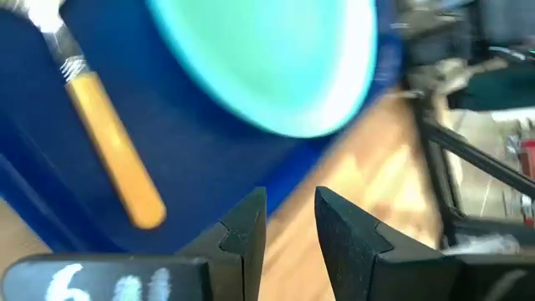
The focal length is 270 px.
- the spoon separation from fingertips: 104 millimeters
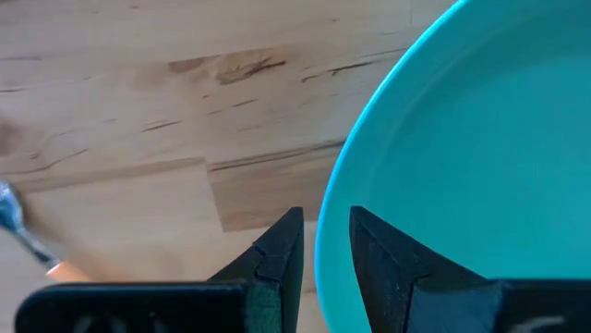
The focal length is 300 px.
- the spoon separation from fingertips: 156 millimeters
